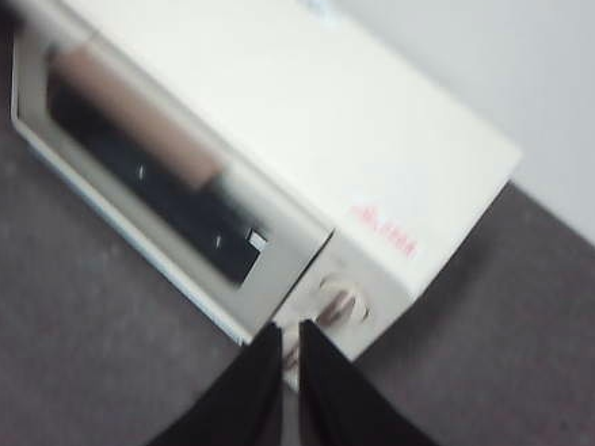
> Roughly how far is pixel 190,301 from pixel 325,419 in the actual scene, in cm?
~47.0 centimeters
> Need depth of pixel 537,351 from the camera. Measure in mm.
~666 millimeters
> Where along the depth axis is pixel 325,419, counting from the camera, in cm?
~8.5 centimeters
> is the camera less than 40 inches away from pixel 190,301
Yes
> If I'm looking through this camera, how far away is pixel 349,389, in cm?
~9.2 centimeters
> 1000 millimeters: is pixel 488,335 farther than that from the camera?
No
